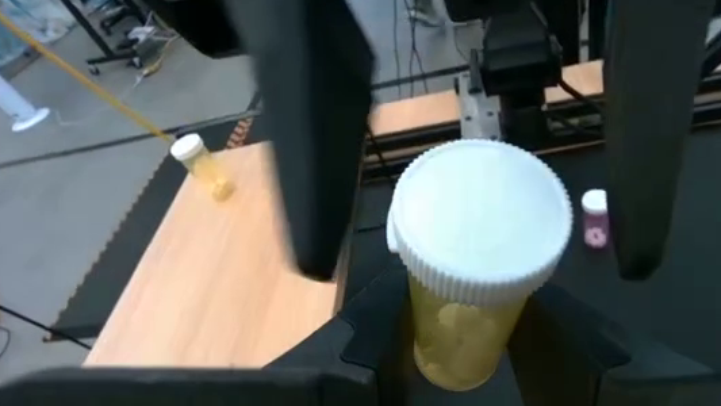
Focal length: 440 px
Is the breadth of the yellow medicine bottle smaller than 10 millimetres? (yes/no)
no
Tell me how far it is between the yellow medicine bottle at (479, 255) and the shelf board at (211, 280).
approximately 332 millimetres
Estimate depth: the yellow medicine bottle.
approximately 59 millimetres
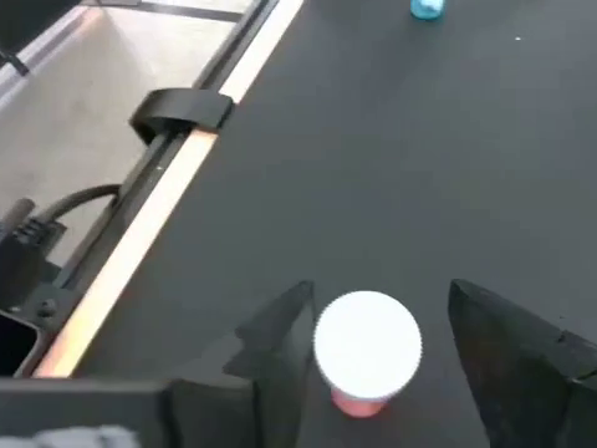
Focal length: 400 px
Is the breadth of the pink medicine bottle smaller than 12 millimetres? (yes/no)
no
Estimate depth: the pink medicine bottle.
approximately 95 millimetres
